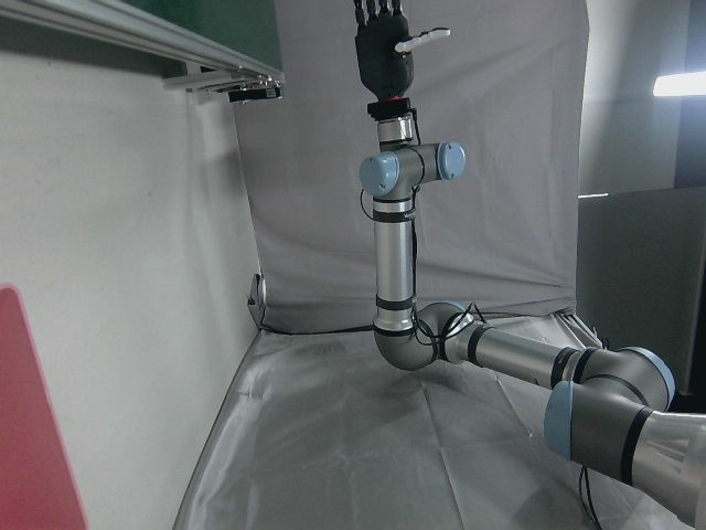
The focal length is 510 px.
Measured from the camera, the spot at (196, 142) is 108.6 centimeters away.
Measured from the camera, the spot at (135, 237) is 78.6 centimeters away.
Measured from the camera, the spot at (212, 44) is 61.8 centimeters away.
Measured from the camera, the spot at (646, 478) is 64.0 centimeters away.
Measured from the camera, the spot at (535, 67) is 132.4 centimeters away.
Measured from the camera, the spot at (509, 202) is 142.8 centimeters away.
